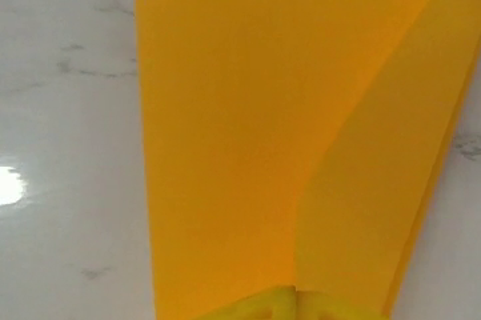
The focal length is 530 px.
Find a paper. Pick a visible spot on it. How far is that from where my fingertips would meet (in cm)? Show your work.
Where the fingertips would meet: pixel (296, 318), depth ≈ 9.3 cm
Paper: pixel (300, 108), depth ≈ 12.3 cm
Forward = object depth - fingertip depth = 12.3 - 9.3 = 3.0 cm
Right of the fingertips ≈ 0.1 cm
Down from the fingertips ≈ -3.8 cm
Distance = √(forward² + right² + down²) = √(3.0² + 0.1² + (-3.8)²) = 4.8 cm
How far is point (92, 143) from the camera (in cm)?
12.7
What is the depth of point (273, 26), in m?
0.122
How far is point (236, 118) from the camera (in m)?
0.123
